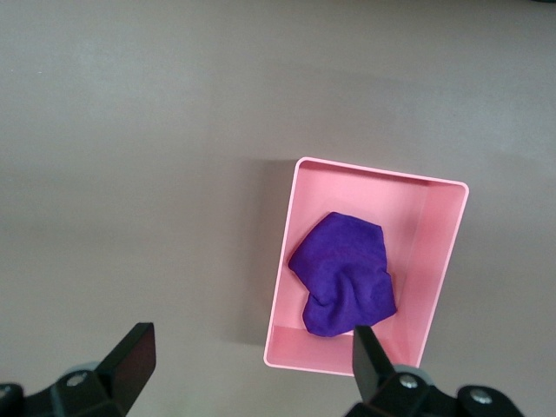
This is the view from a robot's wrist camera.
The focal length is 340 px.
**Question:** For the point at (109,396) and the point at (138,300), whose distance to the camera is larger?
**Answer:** point at (138,300)

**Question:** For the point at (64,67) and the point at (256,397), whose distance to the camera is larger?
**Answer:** point at (256,397)

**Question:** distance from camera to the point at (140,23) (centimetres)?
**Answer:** 49.5

